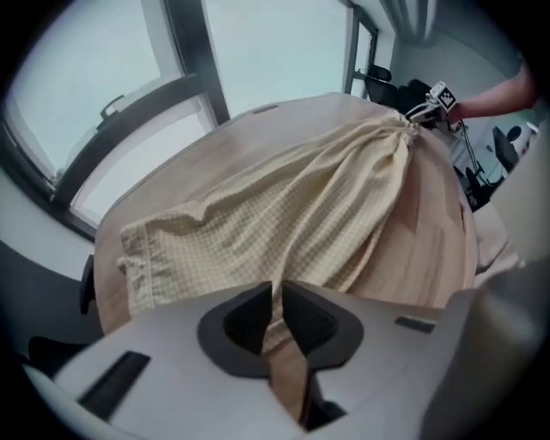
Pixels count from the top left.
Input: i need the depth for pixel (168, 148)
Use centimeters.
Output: 49 centimeters
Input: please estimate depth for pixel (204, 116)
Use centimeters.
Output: 50 centimeters
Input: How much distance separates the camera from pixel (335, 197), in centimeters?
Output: 17 centimeters
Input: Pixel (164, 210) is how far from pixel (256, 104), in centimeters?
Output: 89 centimeters
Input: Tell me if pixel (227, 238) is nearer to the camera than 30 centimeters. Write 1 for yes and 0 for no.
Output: 1
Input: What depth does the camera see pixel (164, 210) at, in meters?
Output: 0.19 meters
